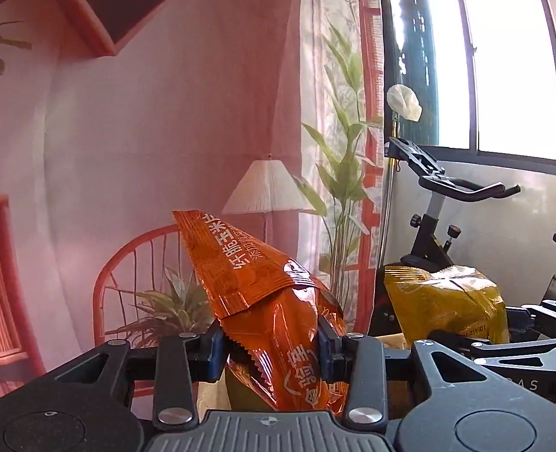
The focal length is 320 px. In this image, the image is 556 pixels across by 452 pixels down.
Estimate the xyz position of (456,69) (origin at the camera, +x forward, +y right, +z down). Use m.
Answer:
(1.375, 0.946, -0.842)

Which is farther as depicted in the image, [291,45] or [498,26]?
[498,26]

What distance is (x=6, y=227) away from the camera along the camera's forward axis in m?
0.40

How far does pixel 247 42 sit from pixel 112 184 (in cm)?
43.0

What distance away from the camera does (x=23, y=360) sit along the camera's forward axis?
424mm

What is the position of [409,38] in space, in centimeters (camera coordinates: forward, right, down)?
(158.4, 78.7, -113.7)

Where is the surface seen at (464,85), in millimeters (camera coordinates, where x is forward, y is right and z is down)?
(1353, 963, -741)

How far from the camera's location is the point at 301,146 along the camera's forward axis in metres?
0.80

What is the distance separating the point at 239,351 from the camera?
0.378 feet

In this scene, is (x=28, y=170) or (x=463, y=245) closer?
(x=28, y=170)

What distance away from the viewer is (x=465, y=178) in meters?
1.30

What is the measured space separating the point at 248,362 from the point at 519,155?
1568 mm

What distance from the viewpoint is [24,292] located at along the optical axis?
1.409ft

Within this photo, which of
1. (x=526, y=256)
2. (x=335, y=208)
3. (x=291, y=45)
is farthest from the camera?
(x=526, y=256)

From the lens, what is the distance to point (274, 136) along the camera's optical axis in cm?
73.9

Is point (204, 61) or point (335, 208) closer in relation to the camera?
point (204, 61)

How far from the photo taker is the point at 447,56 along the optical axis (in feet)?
4.62

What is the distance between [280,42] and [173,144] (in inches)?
14.89

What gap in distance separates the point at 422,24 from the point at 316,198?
1.48m

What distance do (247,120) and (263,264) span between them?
60.6 cm

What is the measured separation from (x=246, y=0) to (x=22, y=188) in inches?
24.49

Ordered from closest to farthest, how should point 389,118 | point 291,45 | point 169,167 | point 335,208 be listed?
point 169,167, point 291,45, point 335,208, point 389,118

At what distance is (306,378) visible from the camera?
0.363 ft
